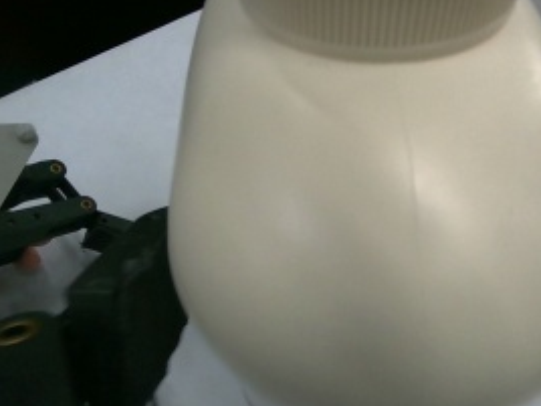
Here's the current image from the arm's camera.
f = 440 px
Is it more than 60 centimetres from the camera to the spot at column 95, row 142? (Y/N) N
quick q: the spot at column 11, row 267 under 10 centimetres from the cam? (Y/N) N
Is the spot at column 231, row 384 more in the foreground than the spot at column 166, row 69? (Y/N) Y
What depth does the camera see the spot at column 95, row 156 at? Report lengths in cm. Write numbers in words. thirty centimetres
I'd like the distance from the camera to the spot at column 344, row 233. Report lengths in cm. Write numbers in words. six centimetres
